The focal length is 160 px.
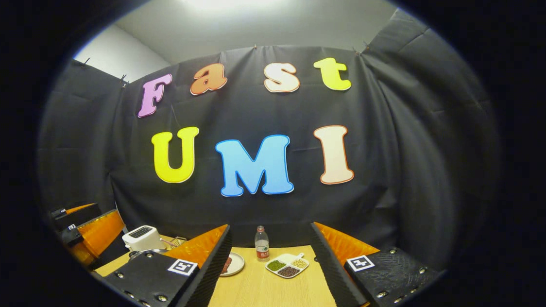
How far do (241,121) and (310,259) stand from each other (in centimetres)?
81.7

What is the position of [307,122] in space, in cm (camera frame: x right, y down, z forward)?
(16.6, -16.8, 71.6)

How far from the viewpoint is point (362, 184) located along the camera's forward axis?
0.66m

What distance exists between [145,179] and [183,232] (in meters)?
0.42

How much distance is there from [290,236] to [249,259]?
249 millimetres

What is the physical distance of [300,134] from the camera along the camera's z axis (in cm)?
71.4

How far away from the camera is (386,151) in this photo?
62.2 centimetres

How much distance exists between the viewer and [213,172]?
71.2cm

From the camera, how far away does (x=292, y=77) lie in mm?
743

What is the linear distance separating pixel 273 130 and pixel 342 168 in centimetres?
38.8

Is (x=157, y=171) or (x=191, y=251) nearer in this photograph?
(x=191, y=251)

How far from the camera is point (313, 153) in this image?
2.308 ft

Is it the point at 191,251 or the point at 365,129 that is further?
the point at 365,129

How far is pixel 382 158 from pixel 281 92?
63.2cm

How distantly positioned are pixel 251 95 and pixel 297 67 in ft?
1.07

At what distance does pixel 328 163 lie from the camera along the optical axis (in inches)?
27.14

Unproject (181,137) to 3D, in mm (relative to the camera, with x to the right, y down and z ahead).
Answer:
(-464, -98, 690)

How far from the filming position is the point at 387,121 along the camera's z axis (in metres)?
0.63

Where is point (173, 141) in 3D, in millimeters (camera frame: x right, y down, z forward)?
(-521, -79, 692)

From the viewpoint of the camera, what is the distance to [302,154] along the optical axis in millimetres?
707
